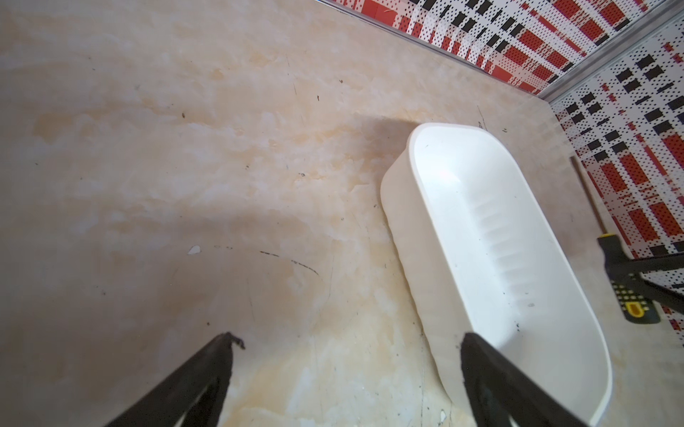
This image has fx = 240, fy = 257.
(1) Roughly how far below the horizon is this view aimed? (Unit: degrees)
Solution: Approx. 55°.
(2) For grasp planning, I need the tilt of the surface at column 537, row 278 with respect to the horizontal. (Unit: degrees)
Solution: Approx. 81°.
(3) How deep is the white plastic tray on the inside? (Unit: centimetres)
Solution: Approx. 6 cm.
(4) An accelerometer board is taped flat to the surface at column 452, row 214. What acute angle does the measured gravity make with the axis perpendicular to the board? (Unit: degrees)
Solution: Approx. 1°.
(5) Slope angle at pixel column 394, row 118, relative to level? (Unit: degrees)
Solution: Approx. 0°.
